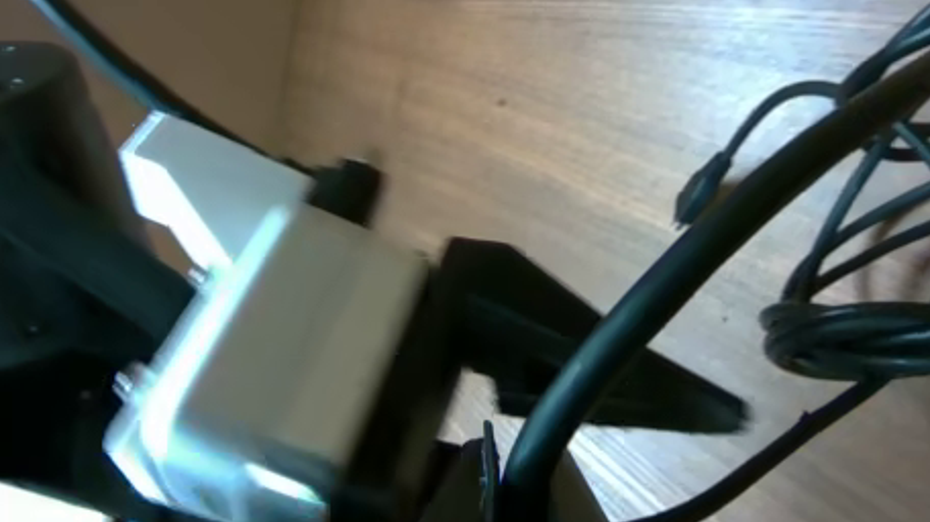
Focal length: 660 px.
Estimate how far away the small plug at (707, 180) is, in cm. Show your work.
Physical span ≈ 4.5 cm
Edges: (675, 223), (727, 154)
Apparent span = √((727 − 675)² + (223 − 154)²) = 86 px
Distance = focal length × physical span ÷ apparent span = 660 × 4.5 ÷ 86 = 34.5 cm
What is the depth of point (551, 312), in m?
0.161
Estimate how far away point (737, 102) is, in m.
0.337
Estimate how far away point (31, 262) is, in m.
0.139
